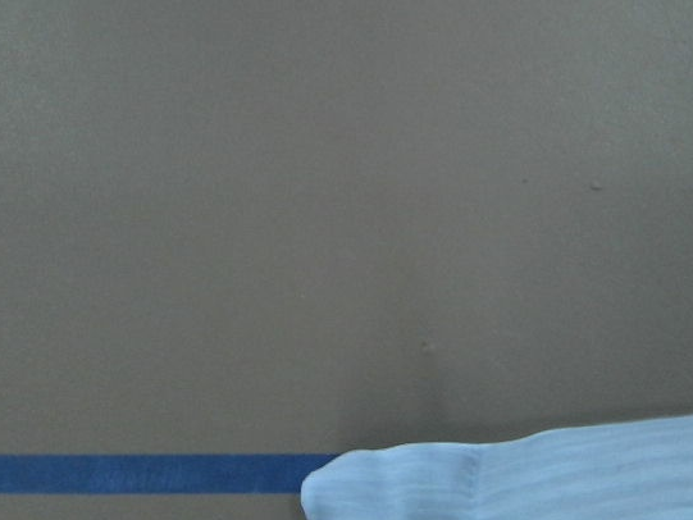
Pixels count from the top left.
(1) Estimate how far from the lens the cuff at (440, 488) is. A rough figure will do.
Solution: Around 156mm
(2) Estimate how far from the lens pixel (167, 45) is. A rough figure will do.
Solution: Around 194mm
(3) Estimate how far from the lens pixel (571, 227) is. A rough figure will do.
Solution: Around 179mm
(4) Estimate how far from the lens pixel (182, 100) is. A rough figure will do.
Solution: Around 189mm
